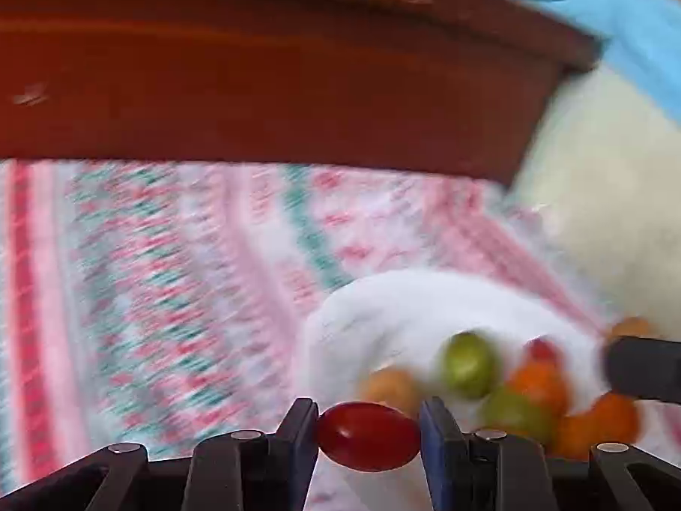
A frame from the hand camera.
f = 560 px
- the white round plate camera range: 28.0 centimetres
- the green fruit near (470, 360) grip opening: 2.6 centimetres
- the green fruit near (470, 360) distance from the white round plate near (386, 319): 5.3 centimetres
- more distant: the small round fruit near (370, 437) or the green fruit near (470, 360): the green fruit
